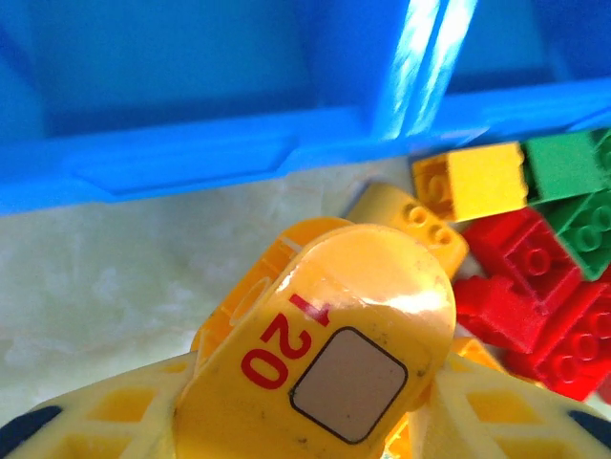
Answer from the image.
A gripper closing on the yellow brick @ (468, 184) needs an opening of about 0.032 metres.
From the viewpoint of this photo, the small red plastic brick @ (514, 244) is 0.184 metres away.
